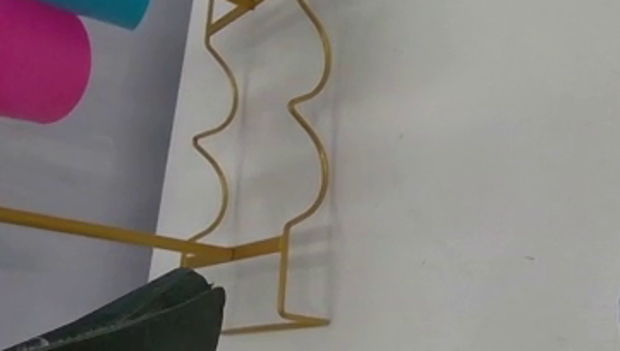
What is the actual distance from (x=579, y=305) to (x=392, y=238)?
0.17 meters

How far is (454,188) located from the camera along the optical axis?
507 millimetres

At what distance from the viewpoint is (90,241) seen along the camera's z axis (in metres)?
0.85

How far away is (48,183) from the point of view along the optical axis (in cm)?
83.7

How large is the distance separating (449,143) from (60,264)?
1.611ft

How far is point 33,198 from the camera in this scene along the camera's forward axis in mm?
825

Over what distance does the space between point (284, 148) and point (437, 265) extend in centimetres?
22.7

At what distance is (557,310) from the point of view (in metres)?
0.42

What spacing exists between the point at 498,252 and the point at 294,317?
205 millimetres

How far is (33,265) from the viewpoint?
818 millimetres

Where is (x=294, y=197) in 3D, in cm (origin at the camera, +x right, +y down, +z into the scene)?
(-1.0, 1.9, 65.4)

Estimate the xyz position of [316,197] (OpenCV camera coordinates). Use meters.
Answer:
(0.009, 0.018, 0.625)

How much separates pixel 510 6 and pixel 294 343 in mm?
314

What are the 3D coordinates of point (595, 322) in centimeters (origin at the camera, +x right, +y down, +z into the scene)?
(16.1, 8.3, 39.5)

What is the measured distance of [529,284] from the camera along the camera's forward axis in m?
0.44

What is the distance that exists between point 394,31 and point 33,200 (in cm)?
44.3

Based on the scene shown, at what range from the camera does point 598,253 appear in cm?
40.4

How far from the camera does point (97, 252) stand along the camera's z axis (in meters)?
0.86
